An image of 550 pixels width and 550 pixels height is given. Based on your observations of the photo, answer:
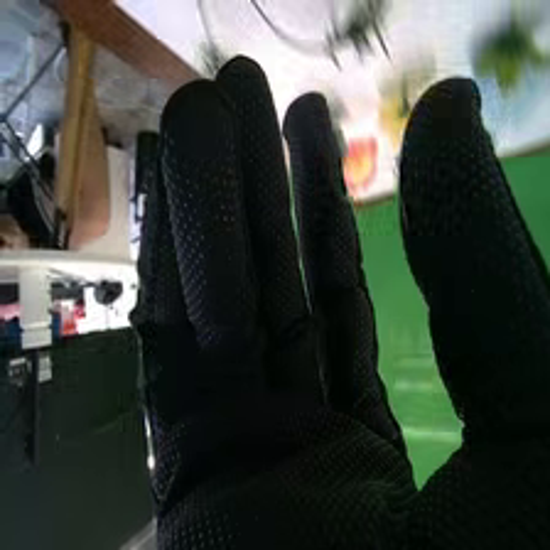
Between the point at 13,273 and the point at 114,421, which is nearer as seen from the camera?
the point at 13,273

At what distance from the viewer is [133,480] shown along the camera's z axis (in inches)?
34.30

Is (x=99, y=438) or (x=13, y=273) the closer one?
(x=13, y=273)

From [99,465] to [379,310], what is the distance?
45.69 inches

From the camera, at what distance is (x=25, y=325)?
59.5 centimetres

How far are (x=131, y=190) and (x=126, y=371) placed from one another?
1.556 metres

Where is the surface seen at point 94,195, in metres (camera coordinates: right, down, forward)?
(-0.935, -0.224, 1.406)

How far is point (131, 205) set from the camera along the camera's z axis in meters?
2.155

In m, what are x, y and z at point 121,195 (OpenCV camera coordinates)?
(-1.227, -0.344, 2.168)

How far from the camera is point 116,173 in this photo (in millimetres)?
2149

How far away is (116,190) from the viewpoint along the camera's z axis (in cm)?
214.2

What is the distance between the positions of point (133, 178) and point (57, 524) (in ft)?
5.756

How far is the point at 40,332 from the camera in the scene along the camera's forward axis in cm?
61.2

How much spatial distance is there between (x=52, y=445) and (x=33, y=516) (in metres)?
0.096

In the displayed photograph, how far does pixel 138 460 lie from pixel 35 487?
253mm

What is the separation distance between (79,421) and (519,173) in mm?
1612

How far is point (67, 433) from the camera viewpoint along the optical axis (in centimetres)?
76.2

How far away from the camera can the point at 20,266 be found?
0.579 meters

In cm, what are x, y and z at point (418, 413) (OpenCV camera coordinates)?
(63.8, 35.8, 124.7)

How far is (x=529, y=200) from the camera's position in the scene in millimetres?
1066
